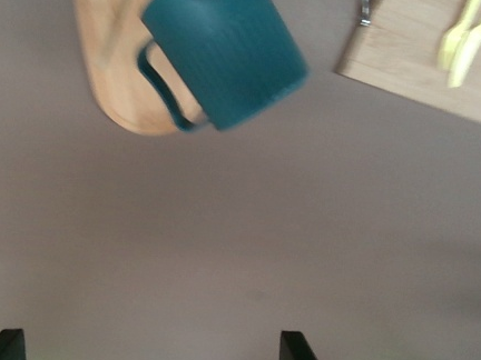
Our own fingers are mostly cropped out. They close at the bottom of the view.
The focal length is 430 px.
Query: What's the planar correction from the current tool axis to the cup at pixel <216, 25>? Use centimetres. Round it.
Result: right: 3 centimetres, up: 16 centimetres
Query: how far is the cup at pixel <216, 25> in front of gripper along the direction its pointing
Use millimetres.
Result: around 113 millimetres
